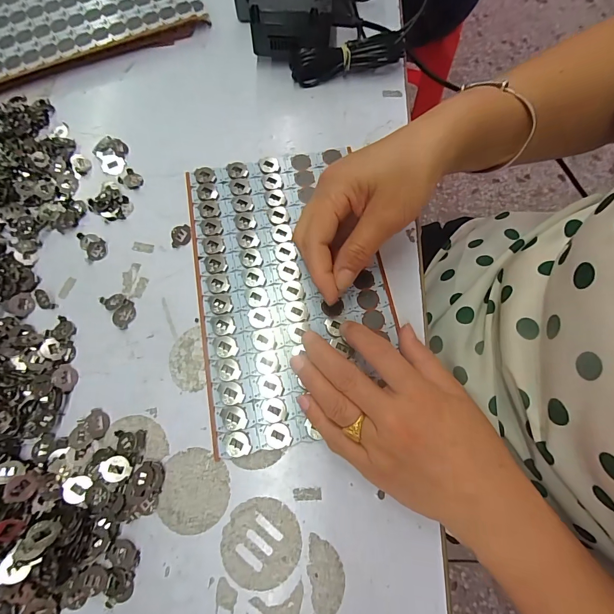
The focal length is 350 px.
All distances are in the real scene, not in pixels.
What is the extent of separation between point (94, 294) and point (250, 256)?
135mm

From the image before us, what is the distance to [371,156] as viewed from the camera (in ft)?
0.772

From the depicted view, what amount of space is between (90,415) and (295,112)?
327mm

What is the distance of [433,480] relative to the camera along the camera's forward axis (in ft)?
0.693

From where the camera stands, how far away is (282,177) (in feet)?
1.055

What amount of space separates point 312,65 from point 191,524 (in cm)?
41.0

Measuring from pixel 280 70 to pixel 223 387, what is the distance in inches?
12.85

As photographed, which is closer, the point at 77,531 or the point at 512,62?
the point at 77,531

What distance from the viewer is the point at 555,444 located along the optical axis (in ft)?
0.706

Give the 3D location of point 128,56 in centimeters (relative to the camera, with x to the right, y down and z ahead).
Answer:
(-19.1, -27.0, 37.3)

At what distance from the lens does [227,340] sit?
274mm

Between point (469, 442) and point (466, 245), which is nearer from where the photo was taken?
point (469, 442)

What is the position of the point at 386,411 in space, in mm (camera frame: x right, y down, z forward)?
(50, 66, 217)

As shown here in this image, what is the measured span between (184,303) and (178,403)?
3.17 inches

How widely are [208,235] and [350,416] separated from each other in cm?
19.2

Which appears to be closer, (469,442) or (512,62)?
(469,442)

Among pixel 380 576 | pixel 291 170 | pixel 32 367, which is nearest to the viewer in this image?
pixel 380 576

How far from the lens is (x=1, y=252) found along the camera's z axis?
0.303m

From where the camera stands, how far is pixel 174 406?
0.266m

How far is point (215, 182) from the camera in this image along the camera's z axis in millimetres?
321

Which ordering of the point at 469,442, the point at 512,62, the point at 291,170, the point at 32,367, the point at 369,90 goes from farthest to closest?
1. the point at 512,62
2. the point at 369,90
3. the point at 291,170
4. the point at 32,367
5. the point at 469,442

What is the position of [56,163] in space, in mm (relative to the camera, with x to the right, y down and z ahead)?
(-238, -136, 329)

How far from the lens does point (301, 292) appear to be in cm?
28.7
